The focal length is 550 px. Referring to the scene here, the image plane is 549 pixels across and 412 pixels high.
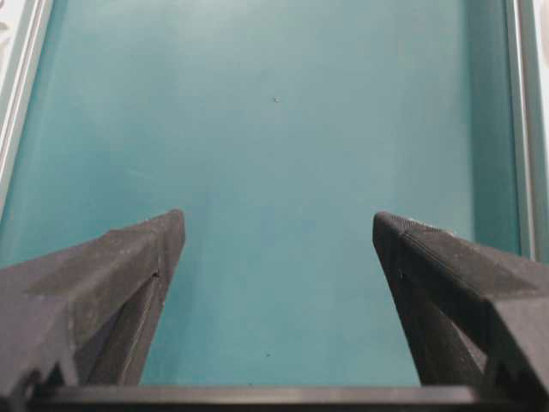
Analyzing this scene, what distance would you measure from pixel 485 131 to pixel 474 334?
0.626ft

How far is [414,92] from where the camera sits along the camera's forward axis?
0.905 feet

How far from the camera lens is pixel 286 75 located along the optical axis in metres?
0.275

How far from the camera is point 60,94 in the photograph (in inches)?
10.45

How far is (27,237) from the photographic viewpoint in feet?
0.800

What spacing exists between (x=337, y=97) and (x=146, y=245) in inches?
6.70

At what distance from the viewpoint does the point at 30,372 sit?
0.286 feet

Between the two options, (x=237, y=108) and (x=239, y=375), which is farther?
(x=237, y=108)

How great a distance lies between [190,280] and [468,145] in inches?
5.89

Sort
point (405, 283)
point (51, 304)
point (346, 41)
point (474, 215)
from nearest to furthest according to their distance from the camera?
point (51, 304) → point (405, 283) → point (474, 215) → point (346, 41)

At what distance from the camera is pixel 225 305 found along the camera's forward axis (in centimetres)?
24.0

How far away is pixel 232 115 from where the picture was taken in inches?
10.51

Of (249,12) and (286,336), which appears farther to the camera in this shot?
(249,12)

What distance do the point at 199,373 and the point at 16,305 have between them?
0.497 ft

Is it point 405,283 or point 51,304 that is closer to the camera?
point 51,304

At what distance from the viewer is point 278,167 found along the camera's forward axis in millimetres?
260

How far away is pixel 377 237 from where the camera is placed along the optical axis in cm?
16.2

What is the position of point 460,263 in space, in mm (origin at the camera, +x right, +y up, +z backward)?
(40, -13, -112)

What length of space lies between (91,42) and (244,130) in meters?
0.091

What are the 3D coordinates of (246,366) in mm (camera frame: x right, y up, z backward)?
(-8, -70, -232)

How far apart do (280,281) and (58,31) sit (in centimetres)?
16.9

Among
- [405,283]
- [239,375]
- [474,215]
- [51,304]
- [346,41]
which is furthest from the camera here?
[346,41]

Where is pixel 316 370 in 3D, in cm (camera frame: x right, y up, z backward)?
(2.2, -7.2, -23.3)
